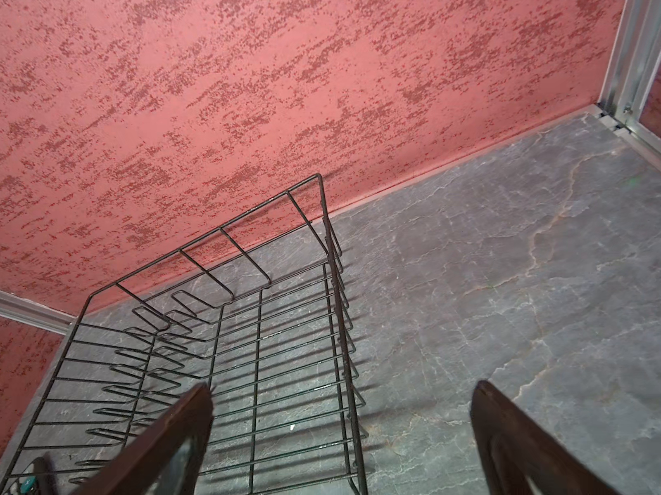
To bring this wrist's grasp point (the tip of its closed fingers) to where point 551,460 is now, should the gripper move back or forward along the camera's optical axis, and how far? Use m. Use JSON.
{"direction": "back", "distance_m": 0.037}

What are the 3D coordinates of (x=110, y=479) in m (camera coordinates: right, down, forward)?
(-0.048, 0.048, 0.064)

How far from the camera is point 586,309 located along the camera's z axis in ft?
0.84

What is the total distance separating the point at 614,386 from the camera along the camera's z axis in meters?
0.22

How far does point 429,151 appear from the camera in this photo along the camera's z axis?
42.5 cm

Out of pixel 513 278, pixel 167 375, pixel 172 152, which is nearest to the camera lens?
pixel 513 278

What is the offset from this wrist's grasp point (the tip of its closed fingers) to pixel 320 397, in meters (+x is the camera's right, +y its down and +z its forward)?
(-0.012, 0.115, 0.233)

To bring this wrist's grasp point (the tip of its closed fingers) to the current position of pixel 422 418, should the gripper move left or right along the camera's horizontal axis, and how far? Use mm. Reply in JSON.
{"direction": "right", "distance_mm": 89}

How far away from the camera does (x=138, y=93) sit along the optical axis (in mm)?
335

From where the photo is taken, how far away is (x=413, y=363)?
0.30 meters

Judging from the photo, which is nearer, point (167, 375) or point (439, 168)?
point (439, 168)

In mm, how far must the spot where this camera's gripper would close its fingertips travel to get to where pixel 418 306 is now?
256

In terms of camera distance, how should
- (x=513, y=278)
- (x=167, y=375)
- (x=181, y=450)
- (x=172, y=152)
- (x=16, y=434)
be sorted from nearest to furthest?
(x=181, y=450) < (x=513, y=278) < (x=172, y=152) < (x=167, y=375) < (x=16, y=434)

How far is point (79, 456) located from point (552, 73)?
2.888 feet

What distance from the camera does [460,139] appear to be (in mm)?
412

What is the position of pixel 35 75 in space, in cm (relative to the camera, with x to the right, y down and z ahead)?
(-32.9, -18.1, 31.4)

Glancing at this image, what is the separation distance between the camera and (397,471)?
26.1 cm

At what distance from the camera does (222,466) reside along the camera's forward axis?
342 millimetres

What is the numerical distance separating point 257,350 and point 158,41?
0.36 m

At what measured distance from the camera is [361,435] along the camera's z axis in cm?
28.7

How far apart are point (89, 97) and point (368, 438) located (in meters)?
0.48

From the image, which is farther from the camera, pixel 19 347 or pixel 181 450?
pixel 19 347

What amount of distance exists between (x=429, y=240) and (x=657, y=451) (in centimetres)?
24.8

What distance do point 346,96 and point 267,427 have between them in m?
0.40

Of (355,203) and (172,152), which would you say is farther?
(355,203)

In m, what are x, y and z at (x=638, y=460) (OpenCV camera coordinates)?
(0.224, 0.145, 0.199)

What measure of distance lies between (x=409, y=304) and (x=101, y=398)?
1.872ft
